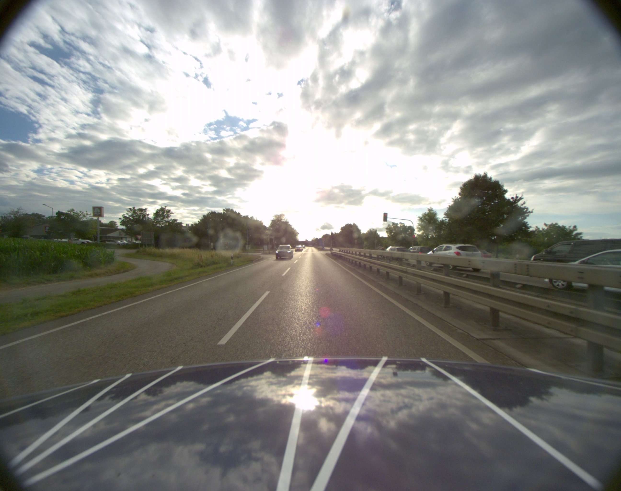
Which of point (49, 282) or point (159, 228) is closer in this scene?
point (49, 282)

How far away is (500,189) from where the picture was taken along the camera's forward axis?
1196 inches

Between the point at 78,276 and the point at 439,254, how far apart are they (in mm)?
22560

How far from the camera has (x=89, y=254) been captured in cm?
1653

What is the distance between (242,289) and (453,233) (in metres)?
30.2

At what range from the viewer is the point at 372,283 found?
897 centimetres

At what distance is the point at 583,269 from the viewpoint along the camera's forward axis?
684cm

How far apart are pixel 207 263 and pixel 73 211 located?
68.6m

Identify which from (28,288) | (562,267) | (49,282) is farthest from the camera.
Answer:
(49,282)

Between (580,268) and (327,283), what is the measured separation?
8.23 m

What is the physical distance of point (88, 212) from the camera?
204ft

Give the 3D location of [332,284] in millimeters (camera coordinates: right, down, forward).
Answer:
(861, 1517, 9031)

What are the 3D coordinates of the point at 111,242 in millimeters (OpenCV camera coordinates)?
(-50128, -1384, 54690)

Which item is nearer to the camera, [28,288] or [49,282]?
[28,288]

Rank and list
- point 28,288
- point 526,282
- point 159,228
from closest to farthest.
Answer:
1. point 526,282
2. point 28,288
3. point 159,228

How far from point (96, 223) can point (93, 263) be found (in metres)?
62.4

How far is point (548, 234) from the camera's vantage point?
202 ft

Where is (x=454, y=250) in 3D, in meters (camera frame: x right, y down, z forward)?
(8.75, 0.14, 13.34)

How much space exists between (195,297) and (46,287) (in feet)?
32.6

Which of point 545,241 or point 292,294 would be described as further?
point 545,241

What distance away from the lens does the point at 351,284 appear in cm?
884

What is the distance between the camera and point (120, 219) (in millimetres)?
58183

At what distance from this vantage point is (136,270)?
60.4ft
